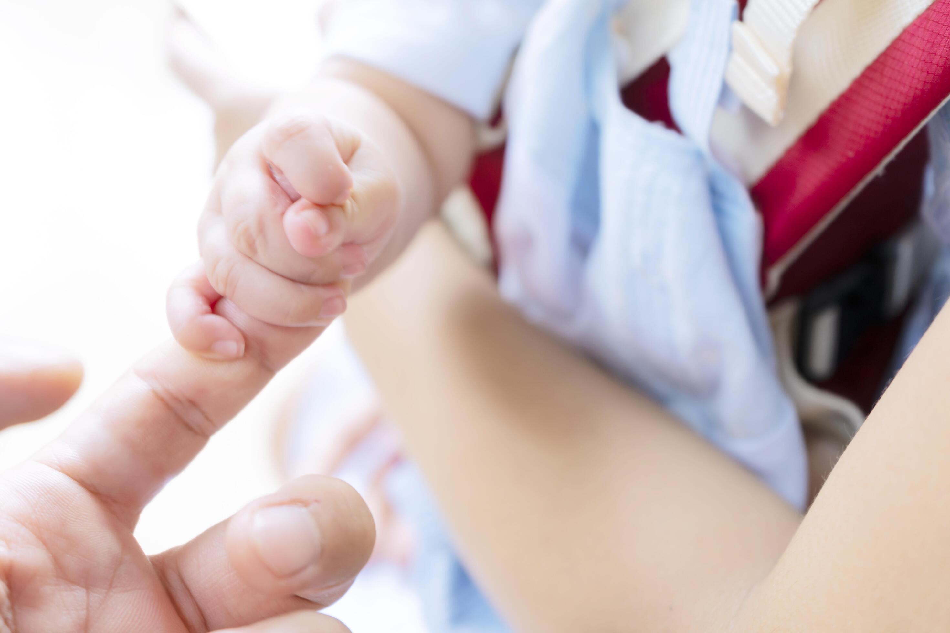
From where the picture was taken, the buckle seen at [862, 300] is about 13.1 inches away.
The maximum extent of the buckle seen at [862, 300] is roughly 2.6 inches.
